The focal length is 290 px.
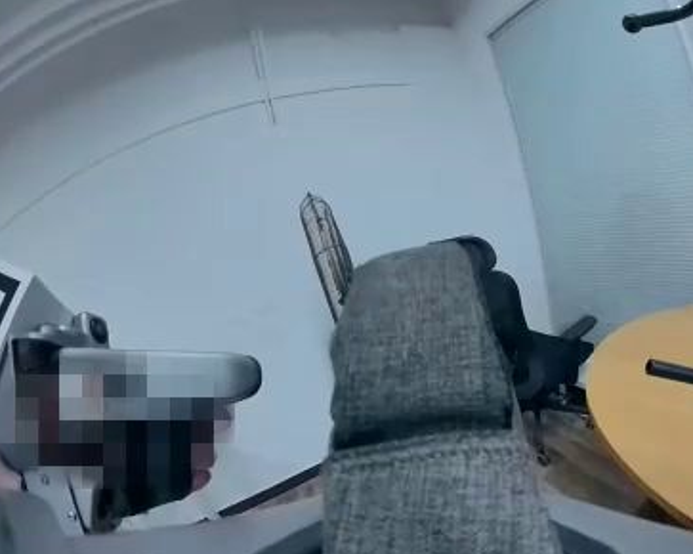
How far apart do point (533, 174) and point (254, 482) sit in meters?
2.492

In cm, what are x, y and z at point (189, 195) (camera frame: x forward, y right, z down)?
(148.3, -78.7, -41.6)

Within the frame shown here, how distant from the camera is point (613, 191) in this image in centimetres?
101.0

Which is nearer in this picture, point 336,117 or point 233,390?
point 233,390

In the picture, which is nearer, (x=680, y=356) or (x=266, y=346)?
(x=680, y=356)

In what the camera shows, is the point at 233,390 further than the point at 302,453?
No

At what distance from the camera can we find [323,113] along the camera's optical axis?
5.223ft

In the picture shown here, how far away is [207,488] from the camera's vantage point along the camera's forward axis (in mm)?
1446

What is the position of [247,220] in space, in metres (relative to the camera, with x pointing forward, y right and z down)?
(1.537, -0.502, -0.287)

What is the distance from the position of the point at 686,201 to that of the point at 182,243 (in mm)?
2287

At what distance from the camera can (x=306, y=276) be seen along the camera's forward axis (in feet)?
5.201

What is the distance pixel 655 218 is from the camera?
32.39 inches

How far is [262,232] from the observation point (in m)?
1.548

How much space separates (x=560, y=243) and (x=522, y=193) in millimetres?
420

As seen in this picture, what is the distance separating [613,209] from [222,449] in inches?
96.16

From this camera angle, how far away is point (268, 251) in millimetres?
1554

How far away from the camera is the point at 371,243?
163.6cm

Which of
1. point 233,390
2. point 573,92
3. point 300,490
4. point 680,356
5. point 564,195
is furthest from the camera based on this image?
point 300,490

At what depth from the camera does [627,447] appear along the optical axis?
0.916 ft

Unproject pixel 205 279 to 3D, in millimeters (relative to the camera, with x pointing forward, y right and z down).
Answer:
(1497, -710, -4)

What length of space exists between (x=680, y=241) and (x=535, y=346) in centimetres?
83.8

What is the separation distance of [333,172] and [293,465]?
1674mm

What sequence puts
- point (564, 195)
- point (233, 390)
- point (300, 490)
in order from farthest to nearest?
1. point (300, 490)
2. point (564, 195)
3. point (233, 390)
